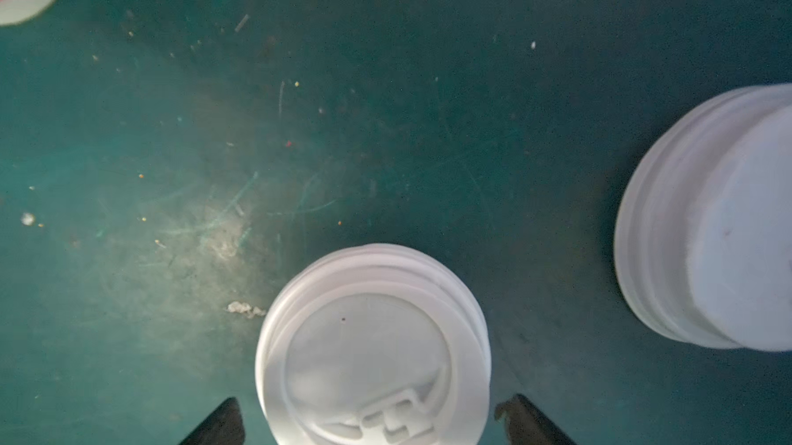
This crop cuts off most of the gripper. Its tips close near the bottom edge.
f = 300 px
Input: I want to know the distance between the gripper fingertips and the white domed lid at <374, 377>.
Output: 0.5 in
